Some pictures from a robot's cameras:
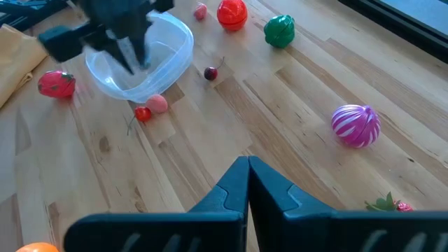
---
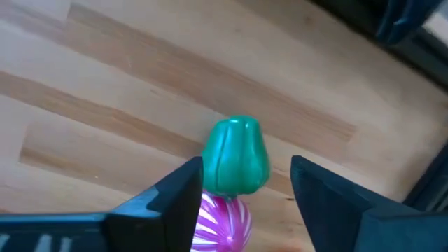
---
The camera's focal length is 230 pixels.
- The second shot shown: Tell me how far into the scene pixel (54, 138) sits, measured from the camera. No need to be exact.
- It's about 150 millimetres away.
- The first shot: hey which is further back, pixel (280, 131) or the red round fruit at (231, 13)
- It's the red round fruit at (231, 13).
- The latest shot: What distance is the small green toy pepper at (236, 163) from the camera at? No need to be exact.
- 138 millimetres from the camera.
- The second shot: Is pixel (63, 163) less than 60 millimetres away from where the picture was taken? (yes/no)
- no
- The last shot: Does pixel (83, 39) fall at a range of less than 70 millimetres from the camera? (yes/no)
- no
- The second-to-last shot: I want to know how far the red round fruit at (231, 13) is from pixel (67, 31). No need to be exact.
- roughly 260 millimetres
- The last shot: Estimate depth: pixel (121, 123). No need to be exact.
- The camera is 155 millimetres from pixel (121, 123).
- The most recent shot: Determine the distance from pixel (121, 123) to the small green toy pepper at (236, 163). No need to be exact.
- 84 millimetres
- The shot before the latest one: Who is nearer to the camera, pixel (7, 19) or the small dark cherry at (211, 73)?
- The small dark cherry at (211, 73), I think.
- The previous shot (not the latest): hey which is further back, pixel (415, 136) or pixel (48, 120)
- Pixel (48, 120) is the farther one.
